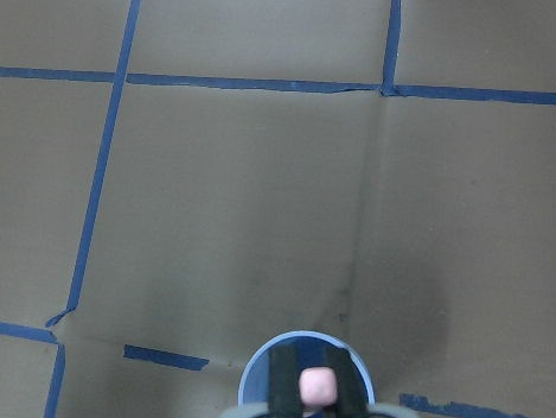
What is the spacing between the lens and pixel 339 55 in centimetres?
46.2

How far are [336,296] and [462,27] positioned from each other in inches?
9.48

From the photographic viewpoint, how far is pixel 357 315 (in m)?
0.424

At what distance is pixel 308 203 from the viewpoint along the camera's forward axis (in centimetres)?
44.7

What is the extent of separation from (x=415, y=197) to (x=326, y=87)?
0.391ft

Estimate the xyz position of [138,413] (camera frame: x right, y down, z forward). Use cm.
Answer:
(-11.2, 16.4, 44.8)

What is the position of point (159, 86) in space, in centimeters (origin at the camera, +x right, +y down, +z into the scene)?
(-10.8, -11.2, 49.5)

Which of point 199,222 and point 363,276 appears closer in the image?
point 363,276

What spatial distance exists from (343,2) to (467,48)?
0.113 meters

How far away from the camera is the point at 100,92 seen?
507 mm

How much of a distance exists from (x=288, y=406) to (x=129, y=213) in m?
0.378

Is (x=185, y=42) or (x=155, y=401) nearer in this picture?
(x=155, y=401)

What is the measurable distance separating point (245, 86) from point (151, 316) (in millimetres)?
212

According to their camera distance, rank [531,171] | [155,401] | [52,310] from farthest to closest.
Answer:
1. [52,310]
2. [155,401]
3. [531,171]

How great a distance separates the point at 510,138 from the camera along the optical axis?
0.421m

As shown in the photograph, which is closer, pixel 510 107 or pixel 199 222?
pixel 510 107

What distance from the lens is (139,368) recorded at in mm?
455

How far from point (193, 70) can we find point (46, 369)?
11.37 inches

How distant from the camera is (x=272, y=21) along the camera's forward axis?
18.94 inches

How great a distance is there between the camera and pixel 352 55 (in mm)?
460

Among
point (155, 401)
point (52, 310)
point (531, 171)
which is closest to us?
point (531, 171)

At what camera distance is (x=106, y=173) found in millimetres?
491

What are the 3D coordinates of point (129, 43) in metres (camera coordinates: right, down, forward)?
(-0.140, -0.156, 0.509)
